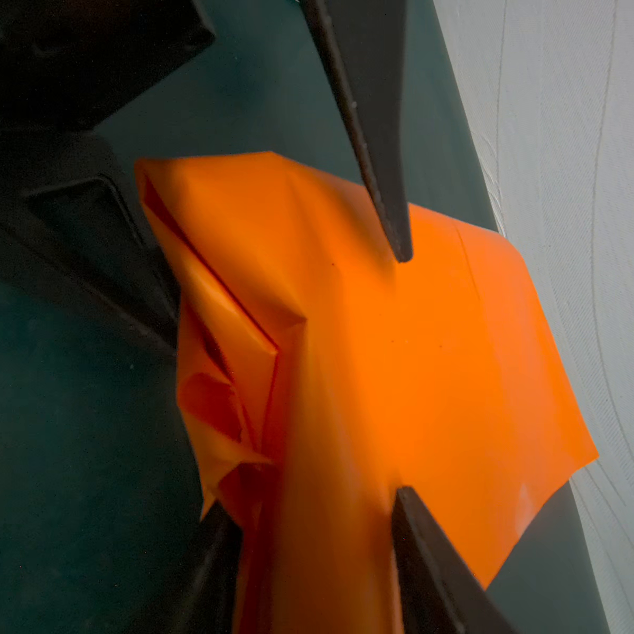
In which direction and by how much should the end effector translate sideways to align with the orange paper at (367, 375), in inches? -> For the orange paper at (367, 375): 0.7 in right.
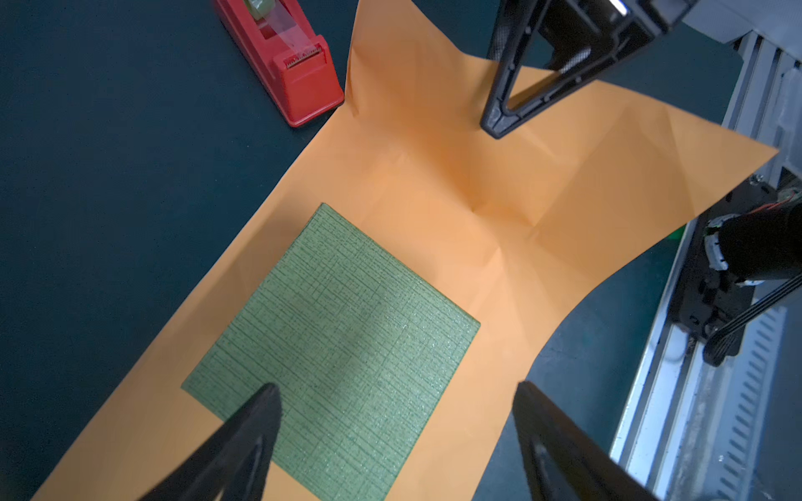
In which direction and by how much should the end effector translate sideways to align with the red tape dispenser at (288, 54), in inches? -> For the red tape dispenser at (288, 54): 3.4 in left.
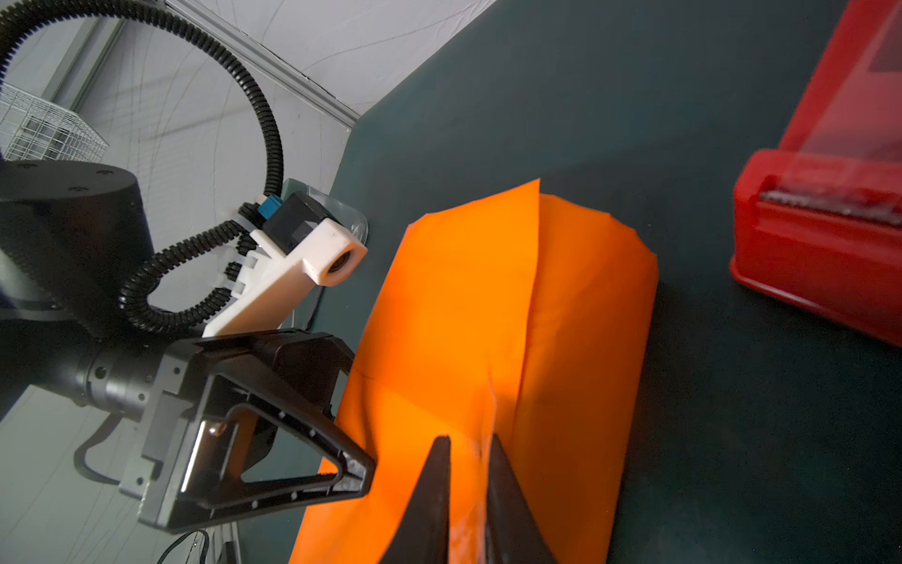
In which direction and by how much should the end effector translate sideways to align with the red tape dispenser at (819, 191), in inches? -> For the red tape dispenser at (819, 191): 3.4 in right.
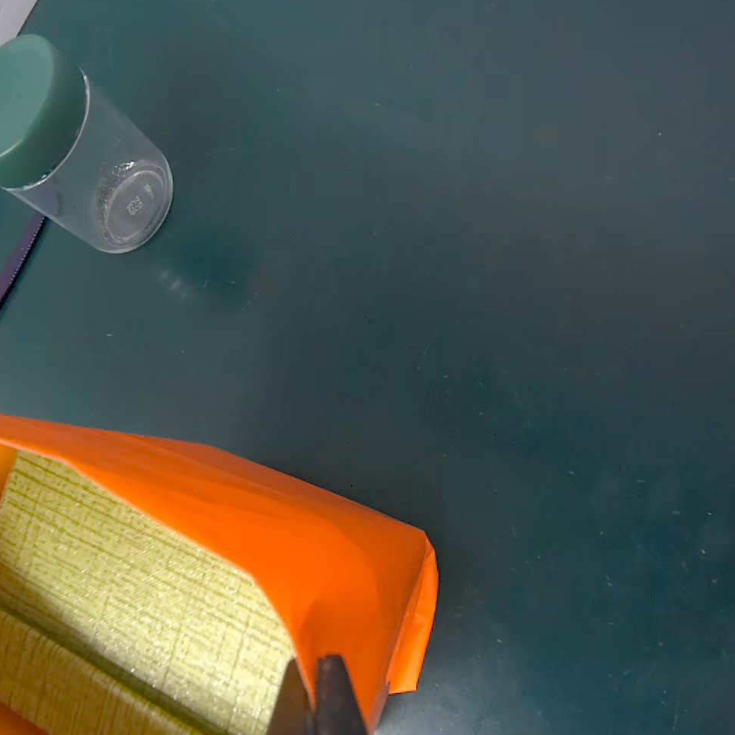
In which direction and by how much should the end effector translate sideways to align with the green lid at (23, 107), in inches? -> For the green lid at (23, 107): 6.3 in left.
